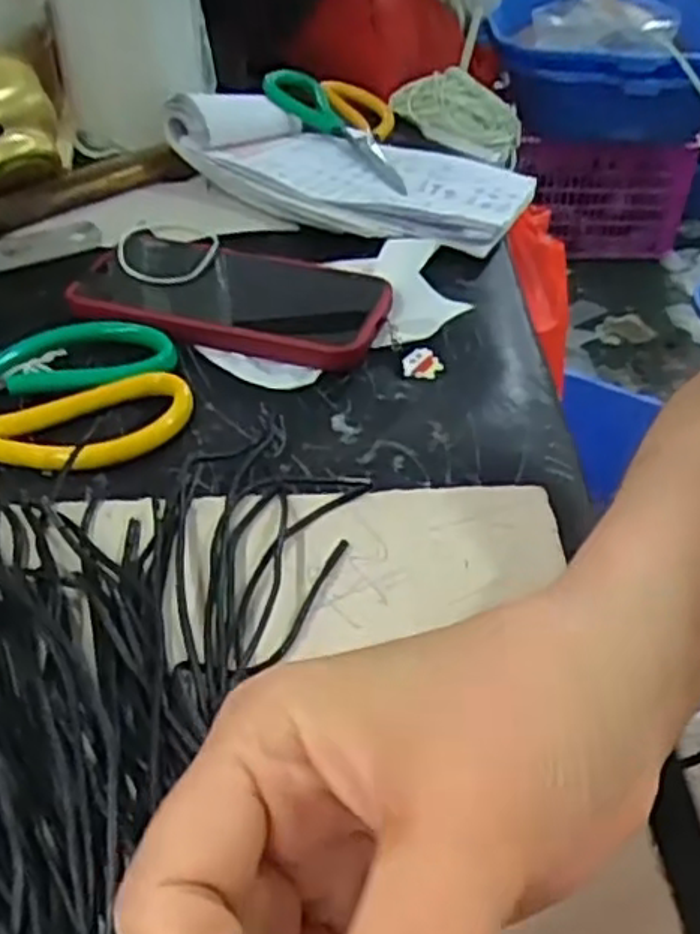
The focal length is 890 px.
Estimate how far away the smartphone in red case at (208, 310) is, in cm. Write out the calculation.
Opposite edges: (83, 273), (376, 337)
Real span: about 16.4 cm
Apparent span = sqrt((376 - 83)^2 + (337 - 273)^2) = 300 px
Depth = focal length * real span / apparent span = 890 * 16.4 / 300 = 48.7 cm
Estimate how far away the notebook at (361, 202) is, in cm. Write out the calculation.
Opposite edges: (163, 112), (517, 219)
Real span: about 24.2 cm
Apparent span = sqrt((517 - 163)^2 + (219 - 112)^2) = 370 px
Depth = focal length * real span / apparent span = 890 * 24.2 / 370 = 58.2 cm
